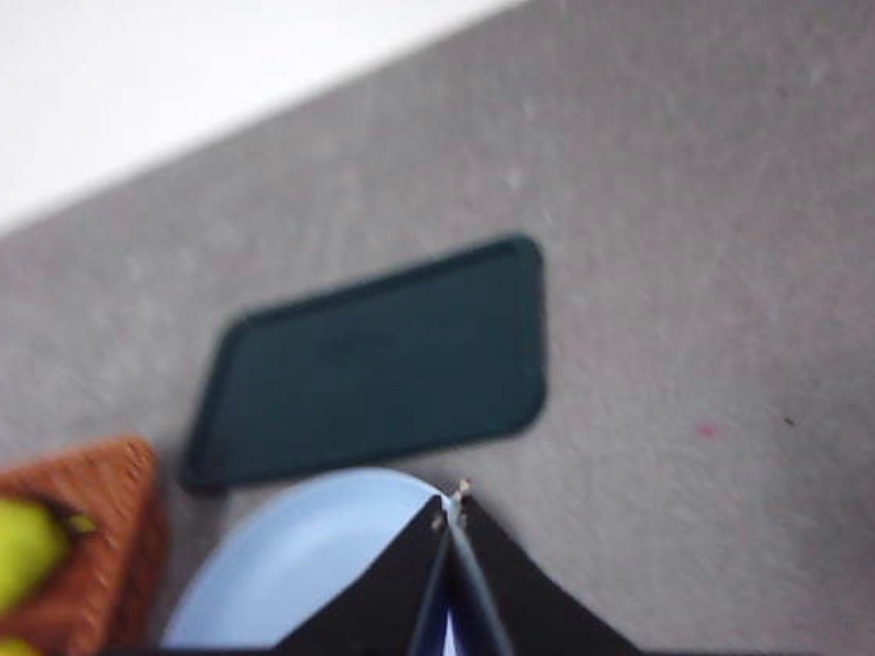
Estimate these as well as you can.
- the green apple lateral offset from the jaws: 275 millimetres to the left
- forward distance from the gripper tips along the tool axis to the green apple: 267 millimetres
